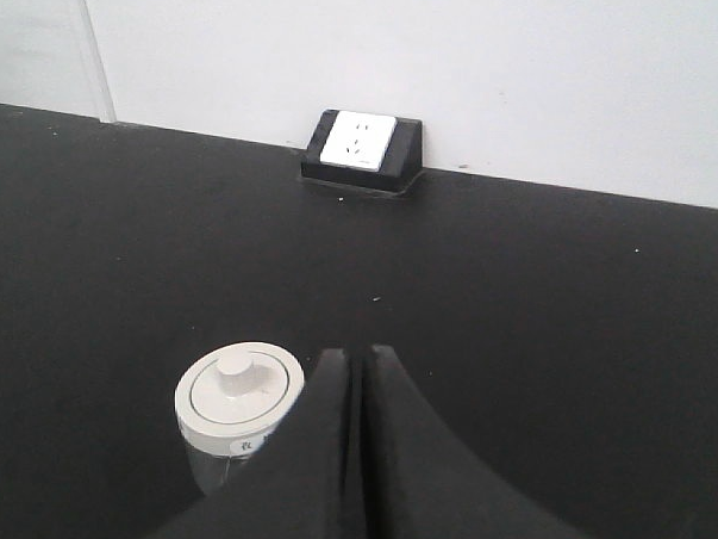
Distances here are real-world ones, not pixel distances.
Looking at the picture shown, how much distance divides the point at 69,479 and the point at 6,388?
0.13m

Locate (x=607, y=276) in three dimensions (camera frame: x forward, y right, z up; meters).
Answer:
(0.594, 0.249, -0.006)

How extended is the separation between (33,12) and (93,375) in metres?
0.76

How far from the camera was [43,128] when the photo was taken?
1.00 meters

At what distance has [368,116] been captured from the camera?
0.80 metres

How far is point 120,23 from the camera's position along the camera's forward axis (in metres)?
0.91

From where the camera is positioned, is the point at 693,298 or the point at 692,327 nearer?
the point at 692,327

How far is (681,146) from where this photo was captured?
0.68m

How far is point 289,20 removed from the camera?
2.593ft

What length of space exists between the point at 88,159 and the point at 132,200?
18.1cm

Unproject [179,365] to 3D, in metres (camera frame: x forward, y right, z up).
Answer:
(0.510, -0.154, -0.082)

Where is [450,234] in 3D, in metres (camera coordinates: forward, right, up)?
(0.672, 0.105, 0.040)

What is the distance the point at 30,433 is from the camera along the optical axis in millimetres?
452

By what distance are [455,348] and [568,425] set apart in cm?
11.0

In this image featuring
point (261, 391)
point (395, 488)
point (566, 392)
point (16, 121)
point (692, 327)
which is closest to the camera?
point (395, 488)

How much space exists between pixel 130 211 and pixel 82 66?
40.2 cm

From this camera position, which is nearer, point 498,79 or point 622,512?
point 622,512

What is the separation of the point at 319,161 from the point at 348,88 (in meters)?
0.12

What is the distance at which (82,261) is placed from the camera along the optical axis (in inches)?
25.70

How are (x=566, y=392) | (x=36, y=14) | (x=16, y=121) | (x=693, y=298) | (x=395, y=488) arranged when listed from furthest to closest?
(x=16, y=121)
(x=36, y=14)
(x=693, y=298)
(x=566, y=392)
(x=395, y=488)

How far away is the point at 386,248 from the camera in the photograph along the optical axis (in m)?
0.65

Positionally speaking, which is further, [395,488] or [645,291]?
[645,291]

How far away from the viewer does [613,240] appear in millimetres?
650
